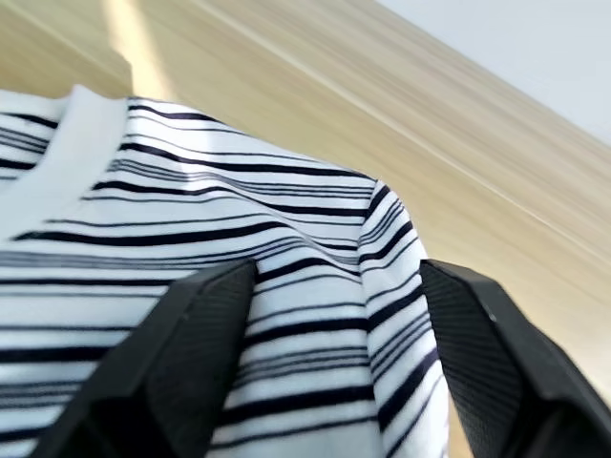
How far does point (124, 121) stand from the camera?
0.129m

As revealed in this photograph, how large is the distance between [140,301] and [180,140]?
0.076 metres

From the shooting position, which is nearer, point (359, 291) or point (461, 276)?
point (461, 276)

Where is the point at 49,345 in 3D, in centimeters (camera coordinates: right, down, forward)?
(-8.2, 3.1, 9.0)

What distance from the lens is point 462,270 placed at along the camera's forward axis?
0.259 feet

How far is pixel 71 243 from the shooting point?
102mm

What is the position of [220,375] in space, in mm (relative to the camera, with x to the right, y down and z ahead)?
(-23, 33, 74)

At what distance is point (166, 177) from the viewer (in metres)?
0.121

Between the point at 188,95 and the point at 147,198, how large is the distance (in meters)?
0.078

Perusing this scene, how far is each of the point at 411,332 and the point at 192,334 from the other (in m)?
0.067

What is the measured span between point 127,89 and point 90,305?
0.116 meters

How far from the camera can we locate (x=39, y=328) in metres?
0.091

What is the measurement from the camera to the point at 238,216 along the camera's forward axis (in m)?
0.117

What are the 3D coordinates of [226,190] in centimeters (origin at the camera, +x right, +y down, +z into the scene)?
(-3.6, -2.4, 12.5)

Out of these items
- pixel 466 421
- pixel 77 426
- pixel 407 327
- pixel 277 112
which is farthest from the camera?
pixel 277 112

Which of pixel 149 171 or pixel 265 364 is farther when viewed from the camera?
pixel 149 171

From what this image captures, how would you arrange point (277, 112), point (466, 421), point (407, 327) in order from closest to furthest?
point (466, 421)
point (407, 327)
point (277, 112)

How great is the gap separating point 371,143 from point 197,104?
105 mm

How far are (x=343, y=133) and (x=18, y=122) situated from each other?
157 millimetres

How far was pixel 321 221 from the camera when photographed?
0.129 meters

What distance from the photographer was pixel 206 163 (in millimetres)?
131

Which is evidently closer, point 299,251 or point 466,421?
point 466,421

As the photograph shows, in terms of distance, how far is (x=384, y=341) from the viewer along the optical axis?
0.303 feet
